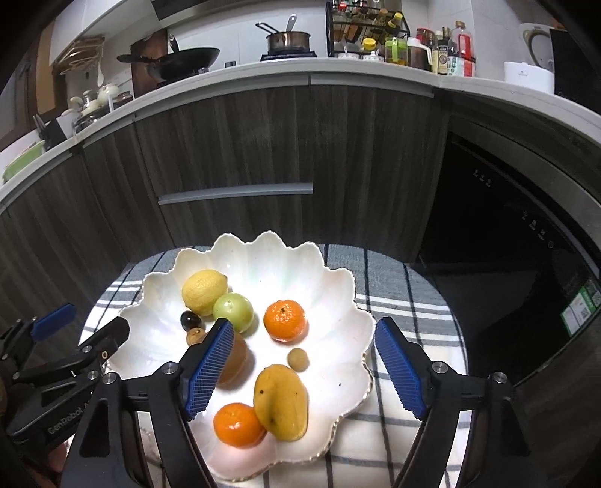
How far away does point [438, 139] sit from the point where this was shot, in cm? 55 cm
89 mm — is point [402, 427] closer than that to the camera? No
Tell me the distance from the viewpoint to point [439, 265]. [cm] 65 cm
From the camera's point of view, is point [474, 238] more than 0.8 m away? No
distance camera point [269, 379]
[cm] 18 cm
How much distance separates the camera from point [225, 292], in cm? 27 cm
